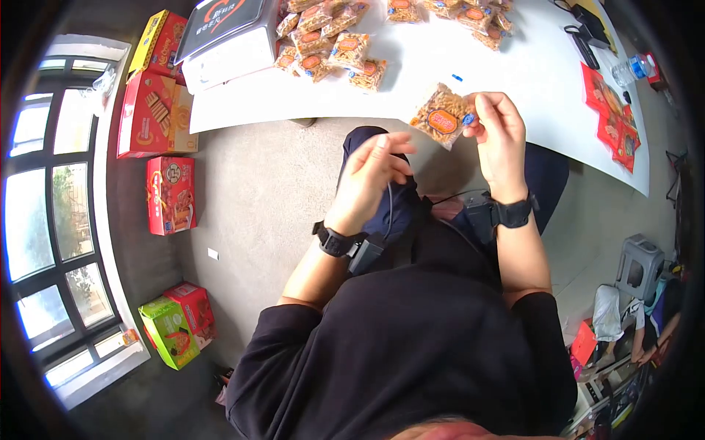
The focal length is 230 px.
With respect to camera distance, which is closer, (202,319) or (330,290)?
(330,290)

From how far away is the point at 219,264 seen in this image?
1154 millimetres

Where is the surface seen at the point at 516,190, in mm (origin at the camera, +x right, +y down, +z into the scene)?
(200, -29, 219)

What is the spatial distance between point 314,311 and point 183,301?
4.367 feet

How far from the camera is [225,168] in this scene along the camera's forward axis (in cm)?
104.8

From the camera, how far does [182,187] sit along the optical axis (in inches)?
40.94

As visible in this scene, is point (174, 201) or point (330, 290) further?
point (174, 201)

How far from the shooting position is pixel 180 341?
0.927 m

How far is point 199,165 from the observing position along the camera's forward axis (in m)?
1.096

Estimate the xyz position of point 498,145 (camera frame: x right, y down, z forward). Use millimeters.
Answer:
(166, -78, 206)

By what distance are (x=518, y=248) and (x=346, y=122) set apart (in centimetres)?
80.4

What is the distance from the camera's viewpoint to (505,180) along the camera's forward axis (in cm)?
22.2

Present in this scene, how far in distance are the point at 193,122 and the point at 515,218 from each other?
806mm

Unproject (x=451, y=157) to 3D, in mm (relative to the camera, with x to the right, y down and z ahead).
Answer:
(390, -222, 795)

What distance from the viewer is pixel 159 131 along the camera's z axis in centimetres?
77.4

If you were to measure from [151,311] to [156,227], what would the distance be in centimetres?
51.7

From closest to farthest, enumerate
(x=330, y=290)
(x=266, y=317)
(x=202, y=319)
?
(x=266, y=317) → (x=330, y=290) → (x=202, y=319)

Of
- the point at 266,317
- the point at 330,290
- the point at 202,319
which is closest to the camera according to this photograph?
the point at 266,317

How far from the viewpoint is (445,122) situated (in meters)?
0.237

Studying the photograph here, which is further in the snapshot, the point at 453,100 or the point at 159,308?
the point at 159,308

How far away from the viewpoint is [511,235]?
0.253 metres

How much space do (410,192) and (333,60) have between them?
341 mm

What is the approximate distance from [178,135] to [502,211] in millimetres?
1418
